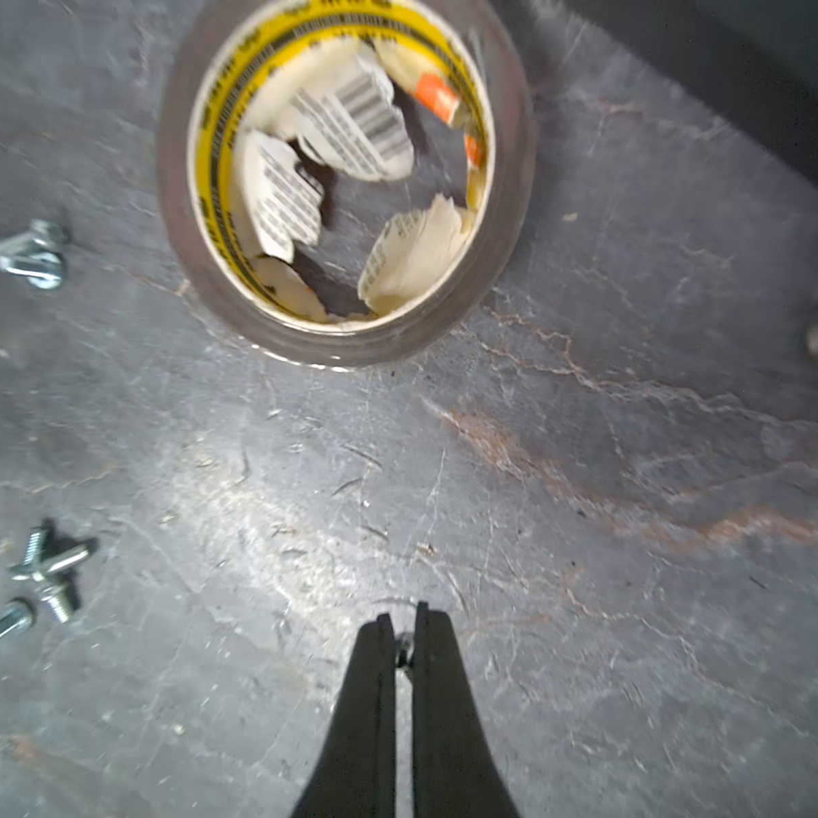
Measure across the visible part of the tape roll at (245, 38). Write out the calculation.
Actual span ~ 10.0 cm
Edge pixels: (159, 184), (531, 184)
Span in the image = 531 - 159 = 372 px
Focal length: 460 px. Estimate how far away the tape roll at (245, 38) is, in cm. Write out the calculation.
Depth = focal length * actual span / span in the image = 460 * 10.0 / 372 = 12.4 cm
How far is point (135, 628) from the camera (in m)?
0.164
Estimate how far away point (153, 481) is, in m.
0.157
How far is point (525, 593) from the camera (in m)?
0.147
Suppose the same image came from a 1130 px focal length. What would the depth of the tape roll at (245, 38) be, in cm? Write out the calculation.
Depth = focal length * actual span / span in the image = 1130 * 10.0 / 372 = 30.4 cm
